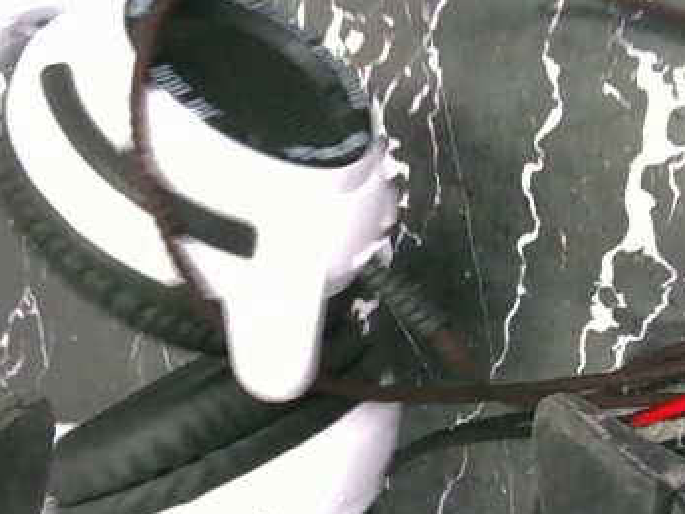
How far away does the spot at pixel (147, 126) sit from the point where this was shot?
184mm
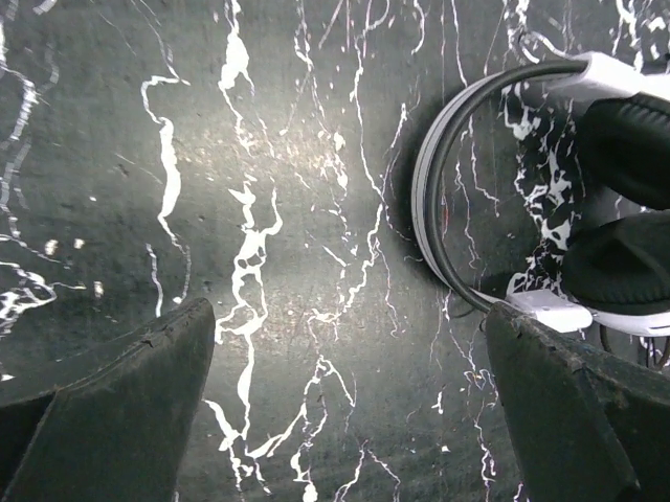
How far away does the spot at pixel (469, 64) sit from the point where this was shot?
283mm
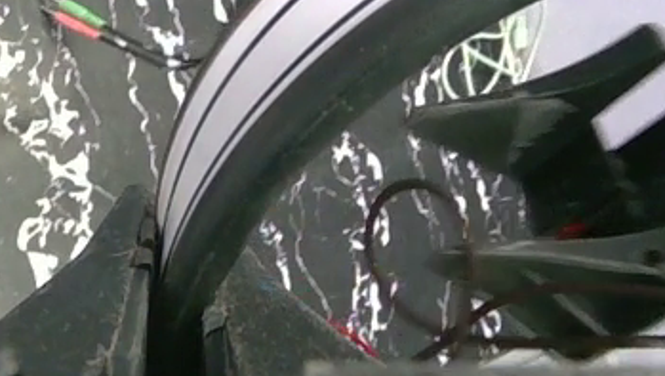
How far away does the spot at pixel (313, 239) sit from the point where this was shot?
668mm
